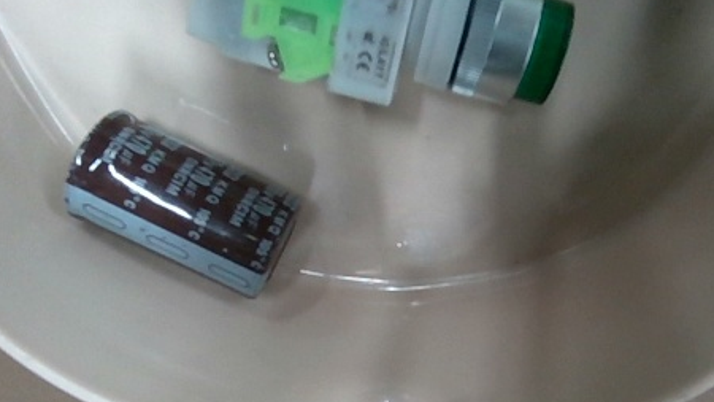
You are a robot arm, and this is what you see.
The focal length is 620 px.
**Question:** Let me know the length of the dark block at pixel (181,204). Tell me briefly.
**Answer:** Somewhere around 5.7 cm.

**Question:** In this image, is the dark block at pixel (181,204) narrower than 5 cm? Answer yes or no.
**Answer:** Yes

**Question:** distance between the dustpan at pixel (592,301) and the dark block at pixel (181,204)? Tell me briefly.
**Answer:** Straight line: 11.3 cm.

